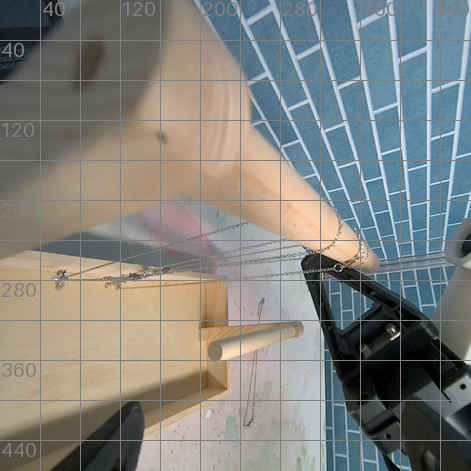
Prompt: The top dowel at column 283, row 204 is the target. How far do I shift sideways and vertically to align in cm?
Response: Right by 0.3 centimetres, up by 6.7 centimetres.

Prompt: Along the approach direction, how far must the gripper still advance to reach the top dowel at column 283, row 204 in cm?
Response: Approx. 0.6 centimetres.

